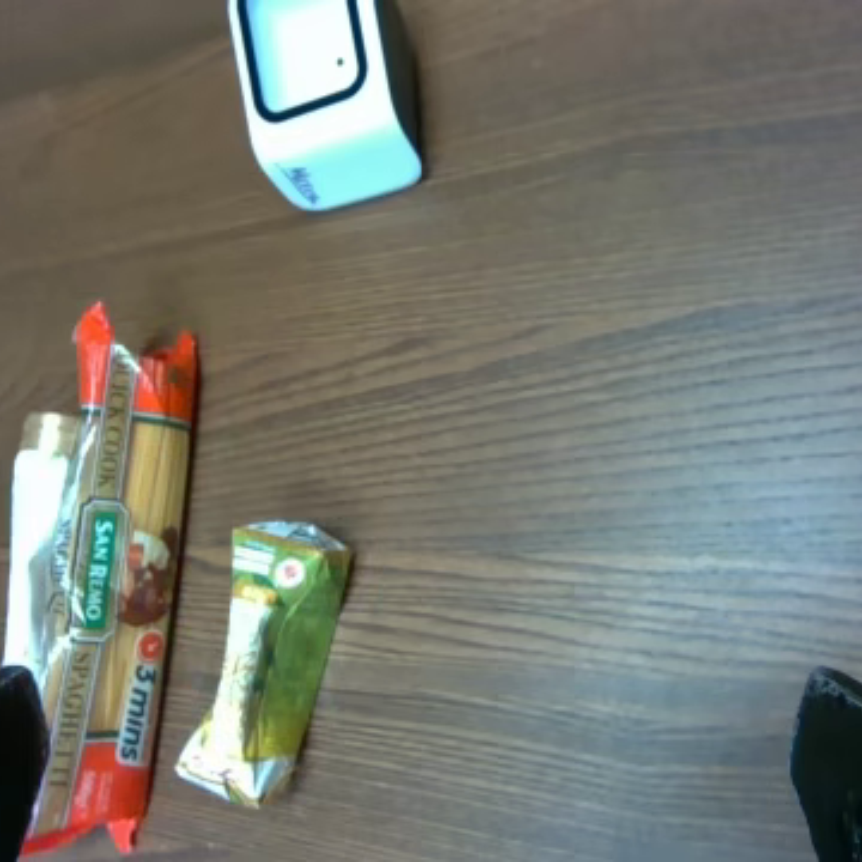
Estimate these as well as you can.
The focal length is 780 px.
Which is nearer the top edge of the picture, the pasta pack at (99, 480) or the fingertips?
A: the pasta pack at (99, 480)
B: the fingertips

A

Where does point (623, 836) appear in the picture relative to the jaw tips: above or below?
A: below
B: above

A

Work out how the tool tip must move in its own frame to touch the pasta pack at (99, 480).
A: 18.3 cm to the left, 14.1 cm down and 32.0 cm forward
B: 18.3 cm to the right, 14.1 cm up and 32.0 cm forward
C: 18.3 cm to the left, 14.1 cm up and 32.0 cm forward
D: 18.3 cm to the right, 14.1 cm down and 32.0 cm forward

A

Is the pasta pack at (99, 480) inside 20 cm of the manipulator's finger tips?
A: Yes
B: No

B

